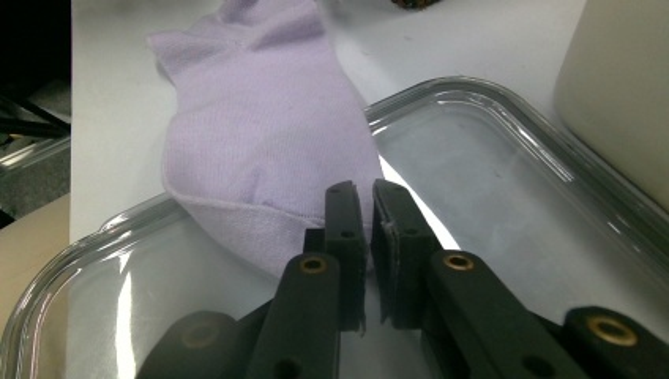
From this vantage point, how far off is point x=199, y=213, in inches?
4.2 in
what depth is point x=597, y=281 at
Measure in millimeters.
98 mm
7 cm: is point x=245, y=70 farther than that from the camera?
Yes
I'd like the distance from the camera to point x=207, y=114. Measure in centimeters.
15.1 cm
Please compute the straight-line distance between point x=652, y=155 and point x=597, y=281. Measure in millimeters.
39 mm
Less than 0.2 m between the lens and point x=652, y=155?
Yes
